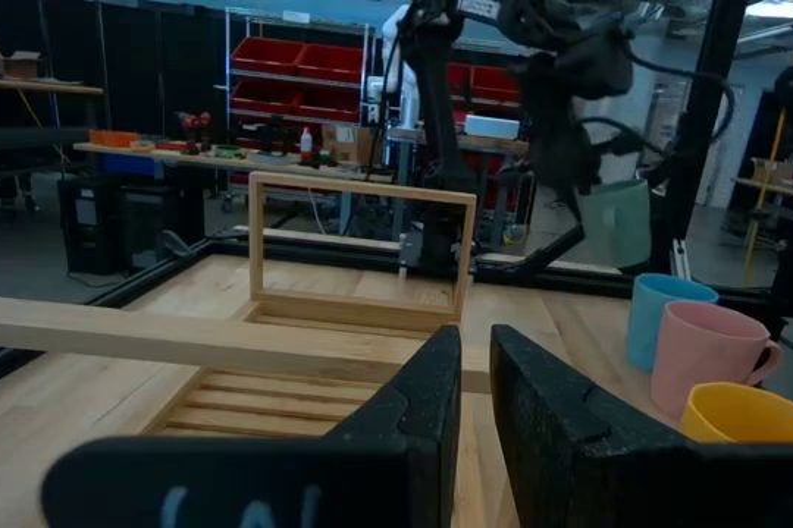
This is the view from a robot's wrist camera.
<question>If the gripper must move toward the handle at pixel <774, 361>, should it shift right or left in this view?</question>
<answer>Right</answer>
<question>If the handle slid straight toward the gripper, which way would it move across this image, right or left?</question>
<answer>Left</answer>
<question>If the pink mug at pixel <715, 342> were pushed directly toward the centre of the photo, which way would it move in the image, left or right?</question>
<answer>Left</answer>
